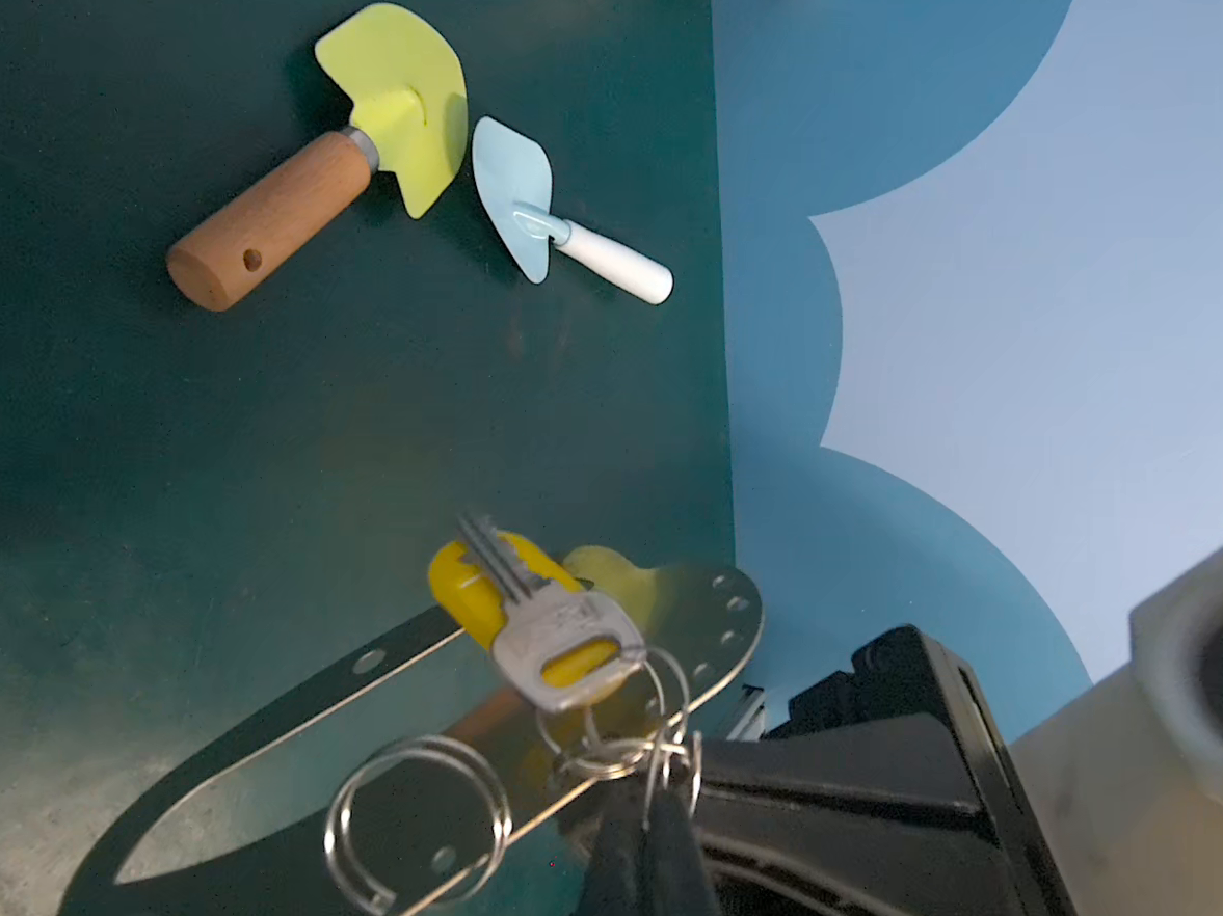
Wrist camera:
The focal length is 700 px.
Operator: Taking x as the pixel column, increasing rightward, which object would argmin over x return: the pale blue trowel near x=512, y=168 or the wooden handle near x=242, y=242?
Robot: The wooden handle.
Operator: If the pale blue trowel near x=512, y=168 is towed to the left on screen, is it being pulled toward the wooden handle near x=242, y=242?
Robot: Yes.
